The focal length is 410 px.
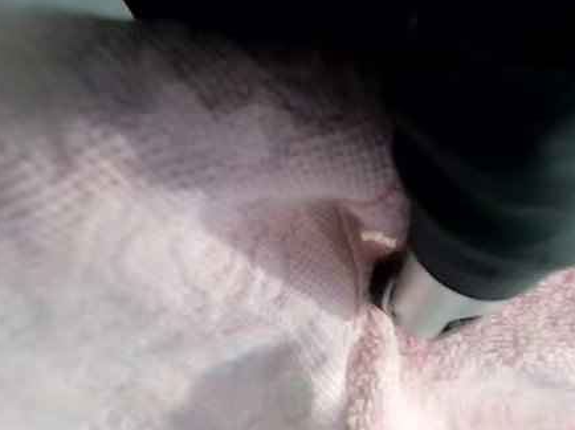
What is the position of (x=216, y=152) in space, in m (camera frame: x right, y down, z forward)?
(-0.017, -0.015, 0.109)

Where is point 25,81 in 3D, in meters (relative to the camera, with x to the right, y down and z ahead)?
(-0.063, -0.032, 0.114)

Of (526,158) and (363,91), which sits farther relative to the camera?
(363,91)

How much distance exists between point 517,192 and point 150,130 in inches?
3.48

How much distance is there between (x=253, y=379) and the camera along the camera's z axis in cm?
12.4

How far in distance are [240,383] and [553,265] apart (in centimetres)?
9.5

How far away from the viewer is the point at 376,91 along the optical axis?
0.298 feet

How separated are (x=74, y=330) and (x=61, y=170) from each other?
1.98 inches

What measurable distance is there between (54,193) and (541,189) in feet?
0.381

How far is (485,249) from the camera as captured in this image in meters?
0.071

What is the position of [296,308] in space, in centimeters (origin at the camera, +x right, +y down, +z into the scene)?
(0.2, 2.5, 10.8)

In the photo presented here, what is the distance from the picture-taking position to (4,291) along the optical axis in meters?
0.131

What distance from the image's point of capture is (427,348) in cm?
11.0

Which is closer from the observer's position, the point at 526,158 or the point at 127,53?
the point at 526,158

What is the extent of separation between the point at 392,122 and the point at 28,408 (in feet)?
0.496

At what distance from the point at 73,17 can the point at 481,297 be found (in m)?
0.115

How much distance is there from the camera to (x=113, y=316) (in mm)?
130

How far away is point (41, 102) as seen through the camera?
114 mm

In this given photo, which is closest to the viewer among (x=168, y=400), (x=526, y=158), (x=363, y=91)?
(x=526, y=158)

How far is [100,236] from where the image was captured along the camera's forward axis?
122 millimetres

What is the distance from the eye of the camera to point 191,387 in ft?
0.444

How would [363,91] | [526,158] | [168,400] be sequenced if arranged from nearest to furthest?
[526,158] → [363,91] → [168,400]
